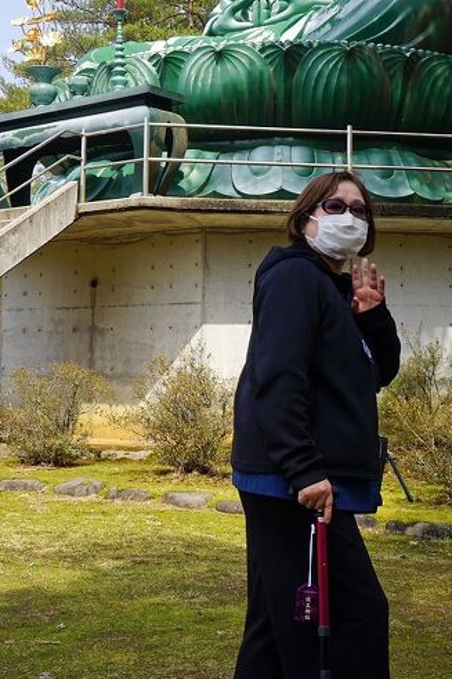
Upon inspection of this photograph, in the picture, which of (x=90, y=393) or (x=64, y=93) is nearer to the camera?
(x=90, y=393)

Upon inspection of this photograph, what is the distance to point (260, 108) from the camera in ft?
39.5

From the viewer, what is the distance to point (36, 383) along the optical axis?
10772 millimetres

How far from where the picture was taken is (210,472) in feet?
33.0

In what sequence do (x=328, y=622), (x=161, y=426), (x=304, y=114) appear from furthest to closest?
(x=304, y=114), (x=161, y=426), (x=328, y=622)

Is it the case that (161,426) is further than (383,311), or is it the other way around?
(161,426)

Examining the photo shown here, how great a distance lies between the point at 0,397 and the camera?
545 inches

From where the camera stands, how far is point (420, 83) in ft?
39.2

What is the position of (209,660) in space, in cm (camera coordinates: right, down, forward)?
(-6, 123, 455)

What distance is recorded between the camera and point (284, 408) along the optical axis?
9.76 ft

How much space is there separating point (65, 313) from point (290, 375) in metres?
10.6

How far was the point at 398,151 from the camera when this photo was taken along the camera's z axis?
12.1 m

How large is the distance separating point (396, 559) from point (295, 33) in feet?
26.3

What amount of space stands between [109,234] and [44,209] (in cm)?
146

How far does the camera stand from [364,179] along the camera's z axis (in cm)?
1149

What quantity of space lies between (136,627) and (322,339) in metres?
2.44

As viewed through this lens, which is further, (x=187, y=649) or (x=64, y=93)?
(x=64, y=93)

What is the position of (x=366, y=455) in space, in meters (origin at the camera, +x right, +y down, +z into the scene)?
(0.38, 0.31, 3.10)

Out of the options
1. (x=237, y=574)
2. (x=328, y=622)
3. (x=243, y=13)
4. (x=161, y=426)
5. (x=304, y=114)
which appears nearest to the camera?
(x=328, y=622)

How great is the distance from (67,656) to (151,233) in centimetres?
817

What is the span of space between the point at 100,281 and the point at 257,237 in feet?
6.76

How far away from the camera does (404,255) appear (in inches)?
485

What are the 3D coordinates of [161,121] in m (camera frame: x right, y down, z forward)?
(-0.67, -2.26, 11.71)
